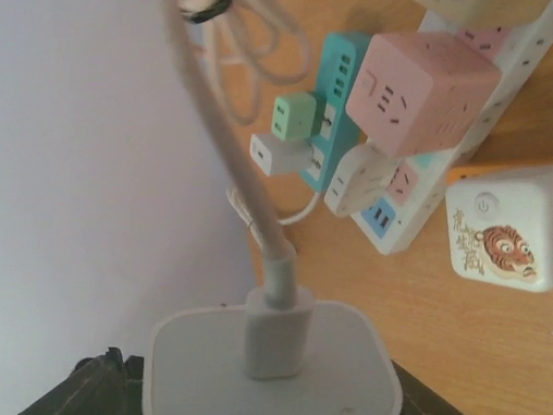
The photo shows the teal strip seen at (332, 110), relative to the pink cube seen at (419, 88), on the left.
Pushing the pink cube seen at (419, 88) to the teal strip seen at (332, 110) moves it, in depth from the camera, farther
